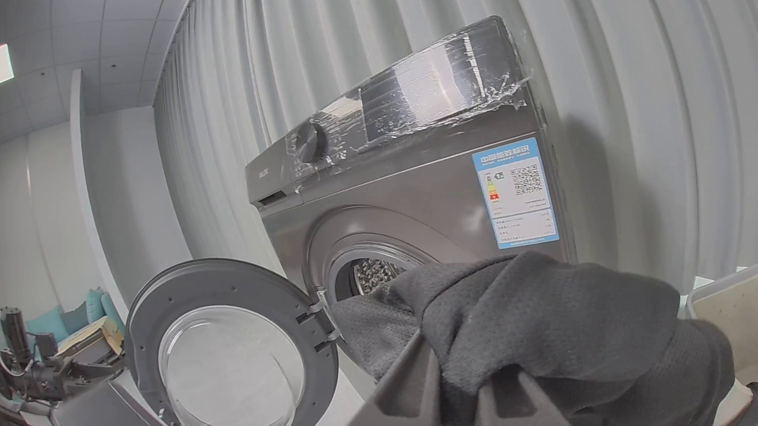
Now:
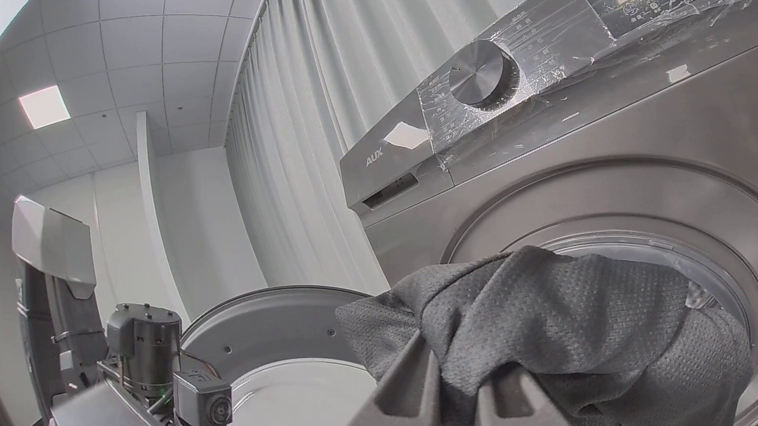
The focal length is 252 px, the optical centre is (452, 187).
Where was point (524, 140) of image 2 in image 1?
[332, 186]
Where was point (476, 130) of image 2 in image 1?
[310, 175]
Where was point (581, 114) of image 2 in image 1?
[356, 178]
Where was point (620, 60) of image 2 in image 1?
[372, 154]
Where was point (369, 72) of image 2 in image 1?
[292, 62]
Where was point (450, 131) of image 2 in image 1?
[298, 172]
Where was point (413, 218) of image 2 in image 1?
[286, 217]
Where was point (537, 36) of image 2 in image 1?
[338, 126]
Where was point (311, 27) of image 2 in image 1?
[246, 5]
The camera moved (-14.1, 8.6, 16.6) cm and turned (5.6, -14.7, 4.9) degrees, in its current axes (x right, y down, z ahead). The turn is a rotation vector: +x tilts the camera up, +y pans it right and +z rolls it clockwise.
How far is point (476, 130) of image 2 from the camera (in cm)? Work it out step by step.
Match in image 1: (310, 175)
Lens distortion: too large to triangulate
Estimated depth ~ 23.2 cm
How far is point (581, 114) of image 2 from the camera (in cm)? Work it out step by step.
Match in image 1: (356, 178)
Lens distortion: too large to triangulate
Estimated depth ~ 17.9 cm
